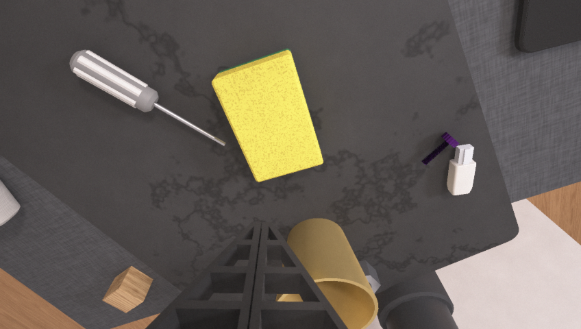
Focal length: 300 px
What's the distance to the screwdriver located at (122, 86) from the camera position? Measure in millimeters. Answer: 208 mm.
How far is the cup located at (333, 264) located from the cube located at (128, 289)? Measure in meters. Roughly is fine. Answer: 0.22 m.
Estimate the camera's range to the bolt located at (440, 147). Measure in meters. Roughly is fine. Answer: 0.25 m.
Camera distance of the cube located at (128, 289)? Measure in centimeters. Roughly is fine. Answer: 31 cm.
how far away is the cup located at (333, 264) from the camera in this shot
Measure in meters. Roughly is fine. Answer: 0.24 m.
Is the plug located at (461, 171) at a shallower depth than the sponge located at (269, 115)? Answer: No.
